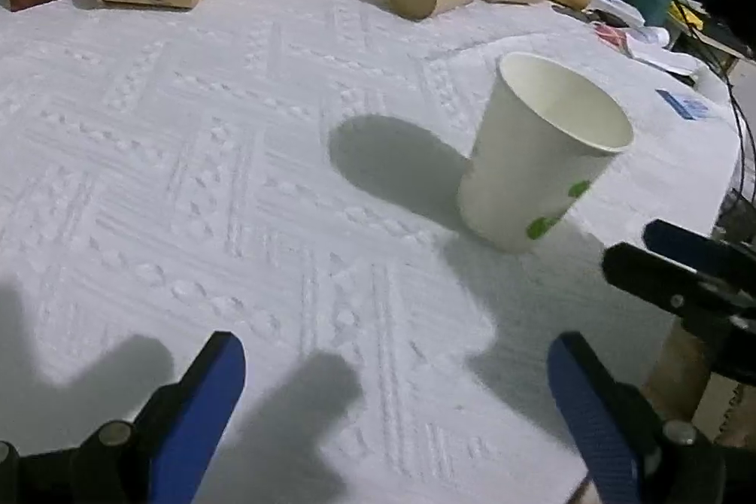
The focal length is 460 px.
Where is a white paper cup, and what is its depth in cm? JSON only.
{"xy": [551, 130], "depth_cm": 17.4}
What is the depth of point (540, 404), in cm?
18.2
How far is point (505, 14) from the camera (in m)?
0.492
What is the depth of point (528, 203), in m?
0.206
